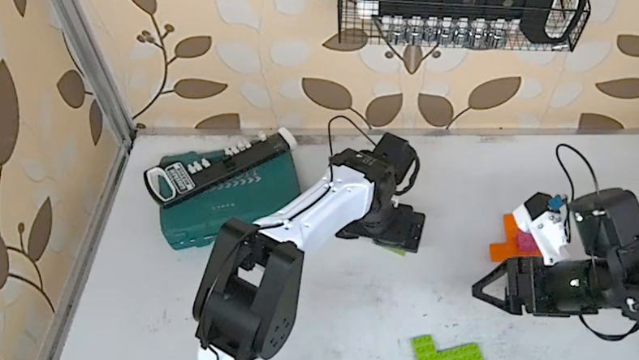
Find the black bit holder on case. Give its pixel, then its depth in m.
(166, 182), 1.068 m
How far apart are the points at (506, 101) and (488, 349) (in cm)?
51.8
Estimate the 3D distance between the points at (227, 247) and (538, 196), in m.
0.377
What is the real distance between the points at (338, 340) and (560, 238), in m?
0.406
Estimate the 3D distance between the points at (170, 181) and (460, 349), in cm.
57.8
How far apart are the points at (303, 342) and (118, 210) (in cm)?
45.2
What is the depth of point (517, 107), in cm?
121.5
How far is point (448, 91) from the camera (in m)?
1.192
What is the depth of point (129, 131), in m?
1.248
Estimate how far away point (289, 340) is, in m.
0.654
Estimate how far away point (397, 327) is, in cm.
96.3
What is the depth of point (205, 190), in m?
1.063
